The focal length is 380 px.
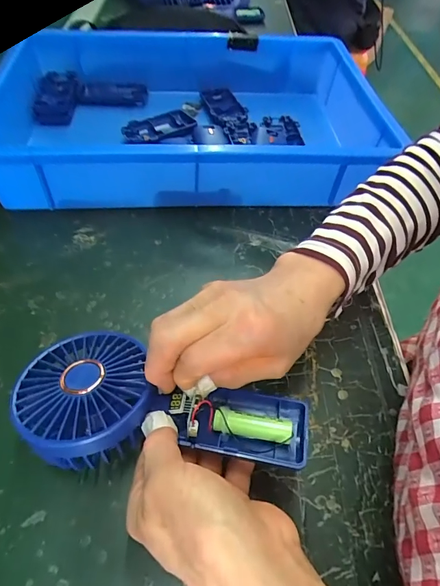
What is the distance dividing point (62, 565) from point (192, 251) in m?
0.267

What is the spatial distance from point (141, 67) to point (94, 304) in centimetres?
40.0

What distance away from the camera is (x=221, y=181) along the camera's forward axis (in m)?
0.391

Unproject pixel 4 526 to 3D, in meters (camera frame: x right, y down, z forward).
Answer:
(-0.132, 0.143, 0.235)

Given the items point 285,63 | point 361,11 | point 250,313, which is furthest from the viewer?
point 361,11

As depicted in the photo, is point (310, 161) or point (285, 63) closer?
point (310, 161)

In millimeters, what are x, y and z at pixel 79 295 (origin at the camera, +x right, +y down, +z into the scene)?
(-127, 2, 345)

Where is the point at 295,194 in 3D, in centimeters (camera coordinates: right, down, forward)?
(8.3, -10.8, 42.0)

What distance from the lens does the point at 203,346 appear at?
21.6cm

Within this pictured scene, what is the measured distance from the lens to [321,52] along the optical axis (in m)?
0.560

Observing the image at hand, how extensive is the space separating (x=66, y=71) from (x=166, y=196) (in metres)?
0.268

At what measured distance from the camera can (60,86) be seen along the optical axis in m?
0.515

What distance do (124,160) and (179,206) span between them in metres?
0.085

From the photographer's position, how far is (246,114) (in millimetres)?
525

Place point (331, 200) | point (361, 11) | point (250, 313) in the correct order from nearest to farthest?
1. point (250, 313)
2. point (331, 200)
3. point (361, 11)

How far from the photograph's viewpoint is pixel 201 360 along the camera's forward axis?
0.216 meters

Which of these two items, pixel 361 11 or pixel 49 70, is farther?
pixel 361 11

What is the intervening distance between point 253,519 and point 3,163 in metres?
0.351

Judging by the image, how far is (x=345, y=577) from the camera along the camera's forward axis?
0.763 ft

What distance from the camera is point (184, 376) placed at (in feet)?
0.744

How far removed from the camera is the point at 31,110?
46.9 centimetres

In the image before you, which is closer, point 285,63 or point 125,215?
point 125,215

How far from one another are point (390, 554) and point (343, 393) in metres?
0.106
